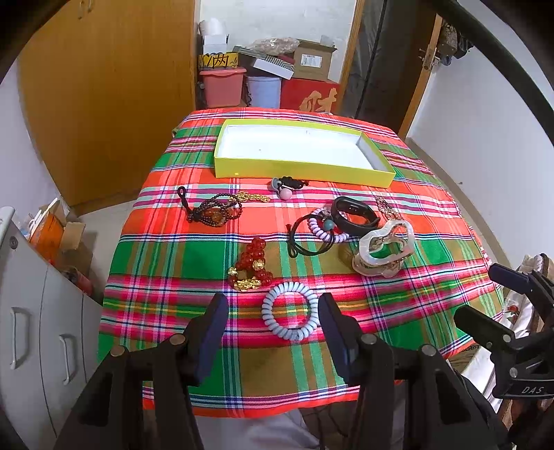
Can you tell if the empty yellow box at <297, 169> is more than 70 cm away from the camera?
(1) Yes (2) No

2

Which one is closer to the lens, the black wristband at <353, 213> or the plaid-covered table at <166, 263>, in this image?
(1) the black wristband (2) the plaid-covered table

2

depth from camera for point <313, 376>
(1) 14.5 cm (2) 5.0 cm (3) 8.5 cm

1

which one is more distant point <196, 172> or point <298, 398>
(1) point <298, 398> (2) point <196, 172>

2

Quick check: how far is the black wristband at <353, 213> from the plaid-covered table at <166, 263>?
(1) 23.0 cm (2) 181.8 cm (3) 45.8 cm (4) 91.3 cm

1

Estimate the true distance between the empty yellow box at <297, 169> and point <356, 91>.
(1) 93.6 cm (2) 47.6 cm (3) 184.1 cm (4) 24.2 cm

3

What's the spatial distance between point <313, 376> and point <298, 398>?

2.3 cm

